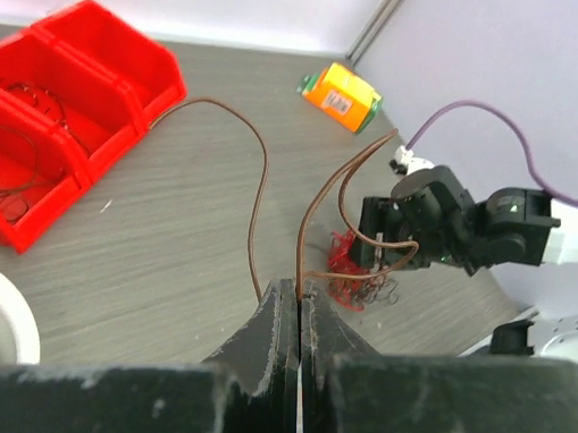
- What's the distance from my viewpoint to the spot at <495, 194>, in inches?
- 19.3 in
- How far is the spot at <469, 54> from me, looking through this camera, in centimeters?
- 91.2 cm
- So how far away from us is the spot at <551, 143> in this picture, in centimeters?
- 81.0 cm
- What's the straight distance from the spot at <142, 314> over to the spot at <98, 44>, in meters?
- 0.427 m
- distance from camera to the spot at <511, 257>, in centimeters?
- 45.7 cm
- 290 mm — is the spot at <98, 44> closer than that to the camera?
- no
